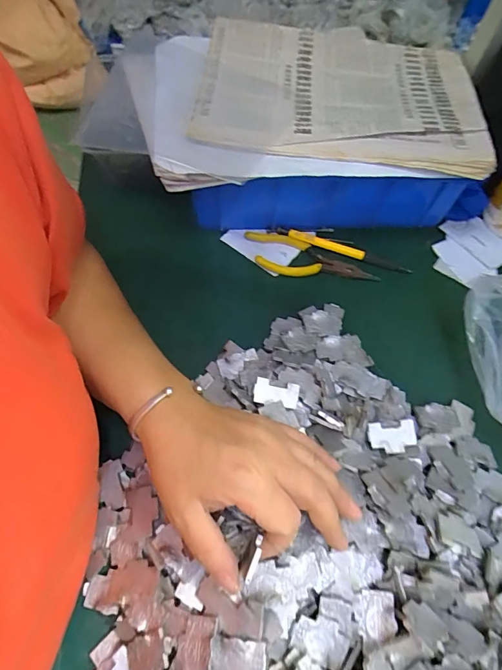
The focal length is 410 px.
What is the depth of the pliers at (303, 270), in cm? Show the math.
Edges: (249, 231), (373, 281)
Physical span across the view ≈ 13.8 cm
Span in the image = sqrt((373 - 249)^2 + (281 - 231)^2) = 134 px
Depth = focal length * physical span / span in the image = 410 * 13.8 / 134 = 42.2 cm
